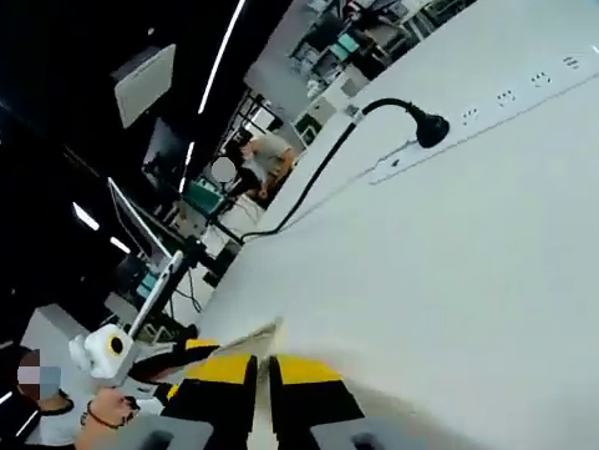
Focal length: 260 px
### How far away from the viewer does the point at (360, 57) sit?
Measured from the camera, the point at (360, 57) is 326.5 centimetres away.

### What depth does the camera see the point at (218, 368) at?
In this image, the depth of the point at (218, 368) is roughly 8.6 centimetres.

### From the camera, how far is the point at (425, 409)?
The range from the camera to the point at (425, 409) is 8.1 centimetres.

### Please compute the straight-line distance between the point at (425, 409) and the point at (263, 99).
The vector from the point at (425, 409) to the point at (263, 99) has a length of 613.4 centimetres.

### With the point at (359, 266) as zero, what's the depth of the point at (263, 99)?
The difference in camera distance, the point at (263, 99) minus the point at (359, 266), is 521.2 centimetres.

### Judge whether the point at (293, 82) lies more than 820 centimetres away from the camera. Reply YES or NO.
NO

